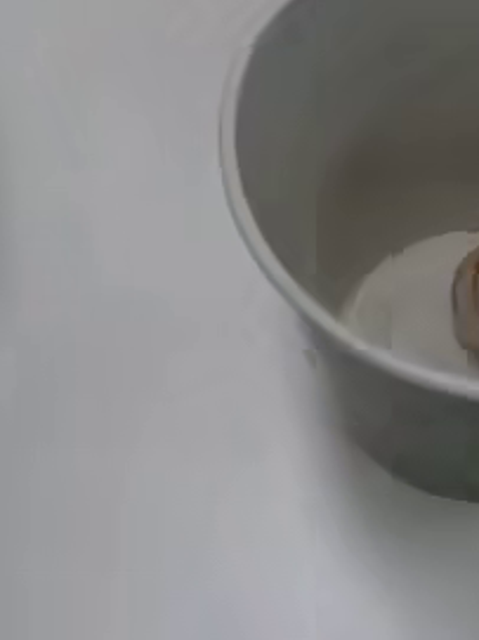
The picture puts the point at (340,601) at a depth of 47cm.
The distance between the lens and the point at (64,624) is 48cm.
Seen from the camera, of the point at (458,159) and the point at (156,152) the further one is the point at (156,152).
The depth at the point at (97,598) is 49cm.
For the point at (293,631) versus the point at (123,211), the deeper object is the point at (123,211).
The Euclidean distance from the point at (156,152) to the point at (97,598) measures 27cm.
